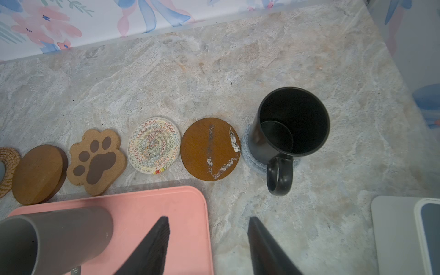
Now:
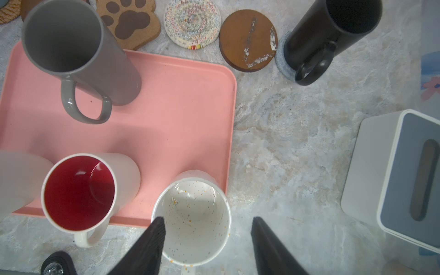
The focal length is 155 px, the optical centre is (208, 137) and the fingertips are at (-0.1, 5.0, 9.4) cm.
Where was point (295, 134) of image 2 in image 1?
[290, 242]
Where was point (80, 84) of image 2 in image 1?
out of view
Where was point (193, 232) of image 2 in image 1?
out of view
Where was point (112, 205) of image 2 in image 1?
out of view
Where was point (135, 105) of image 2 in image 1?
[108, 252]
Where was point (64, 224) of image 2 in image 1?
out of view
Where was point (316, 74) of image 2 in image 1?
[284, 189]
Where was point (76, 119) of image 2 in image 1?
out of view
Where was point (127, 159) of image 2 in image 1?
out of view
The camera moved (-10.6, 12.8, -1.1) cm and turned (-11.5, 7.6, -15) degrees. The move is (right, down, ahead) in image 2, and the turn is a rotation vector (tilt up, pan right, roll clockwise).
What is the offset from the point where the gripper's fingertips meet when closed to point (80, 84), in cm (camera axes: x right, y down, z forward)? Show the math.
Same point in image 1: out of view, so can't triangulate
Depth by eye ≈ 17.5 cm
Right of the camera ≈ -14.5 cm
Down from the camera ≈ -5.7 cm
From the fingertips = (right, down, depth) − fingertips = (-14.5, -5.7, 17.5) − (-0.1, 5.0, 9.4) = (-14.4, -10.7, 8.1) cm
Between the fingers? no
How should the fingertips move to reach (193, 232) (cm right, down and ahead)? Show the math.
Same point in image 1: out of view, so can't triangulate
Depth by eye ≈ 23.0 cm
Right of the camera ≈ -2.2 cm
Down from the camera ≈ 13.2 cm
From the fingertips = (right, down, depth) − fingertips = (-2.2, 13.2, 23.0) − (-0.1, 5.0, 9.4) = (-2.1, 8.2, 13.6) cm
Between the fingers? no
